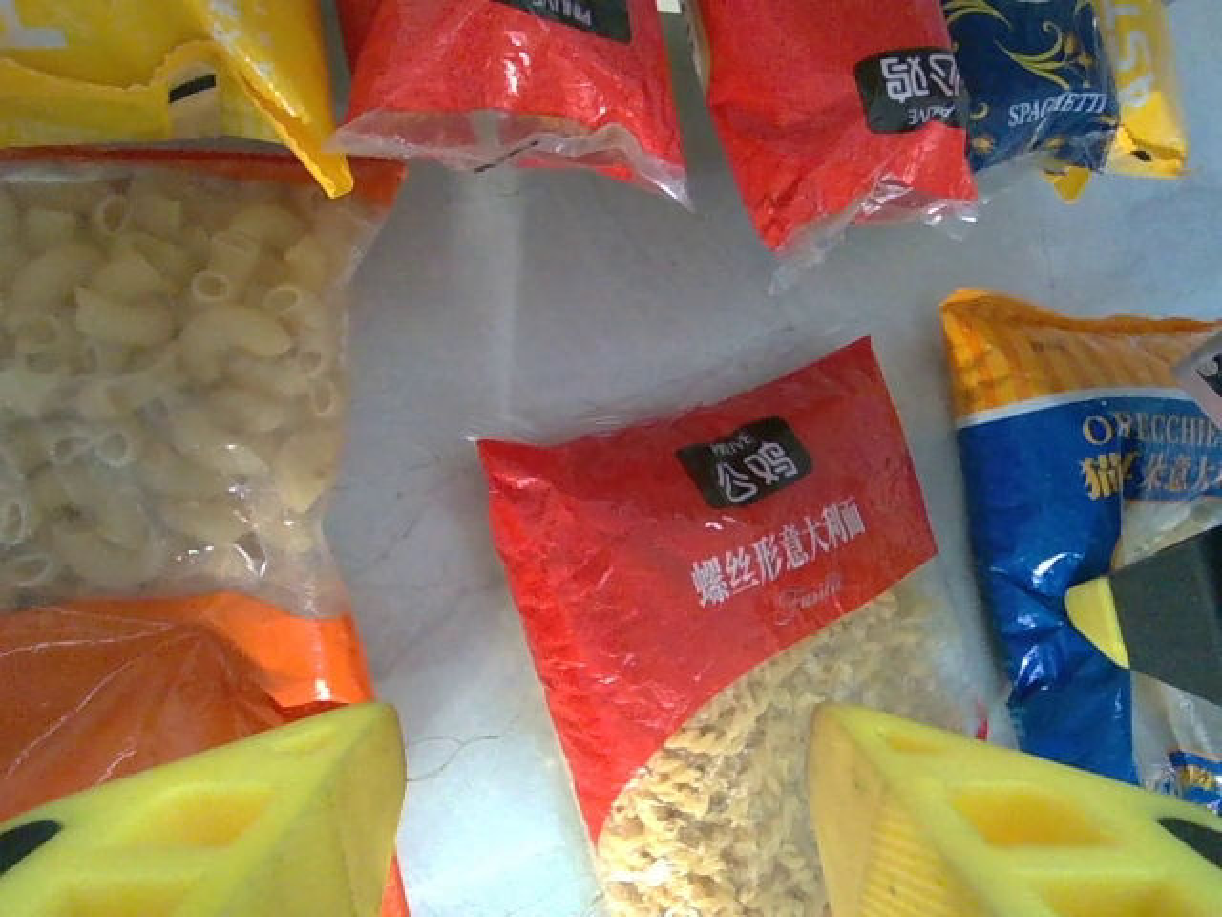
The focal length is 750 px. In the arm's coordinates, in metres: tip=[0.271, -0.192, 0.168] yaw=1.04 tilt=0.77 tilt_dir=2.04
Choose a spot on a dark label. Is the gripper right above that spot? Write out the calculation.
Dark label: pixel (736, 469)
Where the gripper would land: (371, 656)
Error right in the image ≈ 0.101 m
Error up in the image ≈ 0.057 m
Image right, in the arm's axes = (cos(yaw), sin(yaw)) = (cos(1.04), sin(1.04)) = (0.506, 0.862)
Image up, in the arm's axes = (-sin(yaw), cos(yaw)) = (-0.862, 0.506)
Move = error right * image right + error up * image up = 0.101 * (0.506, 0.862) + 0.057 * (-0.862, 0.506) = (0.002, 0.116) m
New position = tip + move = (0.271, -0.192) + (0.002, 0.116) = (0.273, -0.076) m
Distance to move = sqrt(0.002^2 + 0.116^2) = 0.116 m
Lined up (within 0.02 m)? 0.116 >= 0.02, so no
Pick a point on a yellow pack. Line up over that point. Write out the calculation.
Yellow pack: pixel (117, 71)
Where the gripper would land: (371, 656)
Error right in the image ≈ -0.067 m
Error up in the image ≈ 0.109 m
Image right, in the arm's axes = (cos(yaw), sin(yaw)) = (cos(1.04), sin(1.04)) = (0.506, 0.862)
Image up, in the arm's axes = (-sin(yaw), cos(yaw)) = (-0.862, 0.506)
Move = error right * image right + error up * image up = -0.067 * (0.506, 0.862) + 0.109 * (-0.862, 0.506) = (-0.128, -0.003) m
New position = tip + move = (0.271, -0.192) + (-0.128, -0.003) = (0.143, -0.195) m
Distance to move = sqrt((-0.128)^2 + (-0.003)^2) = 0.128 m
Already lined up (within 0.02 m)? 0.128 >= 0.02, so no
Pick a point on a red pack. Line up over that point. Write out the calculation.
Red pack: pixel (468, 85)
Where the gripper would land: (371, 656)
Error right in the image ≈ -0.006 m, ignoring height (the point only appears right of the landing spot because of the viewpoint)
Error up in the image ≈ 0.119 m
Image right, in the arm's axes = (cos(yaw), sin(yaw)) = (cos(1.04), sin(1.04)) = (0.506, 0.862)
Image up, in the arm's axes = (-sin(yaw), cos(yaw)) = (-0.862, 0.506)
Move = error right * image right + error up * image up = -0.006 * (0.506, 0.862) + 0.119 * (-0.862, 0.506) = (-0.106, 0.055) m
New position = tip + move = (0.271, -0.192) + (-0.106, 0.055) = (0.165, -0.137) m
Distance to move = sqrt((-0.106)^2 + 0.055^2) = 0.119 m
Already lined up (within 0.02 m)? 0.119 >= 0.02, so no
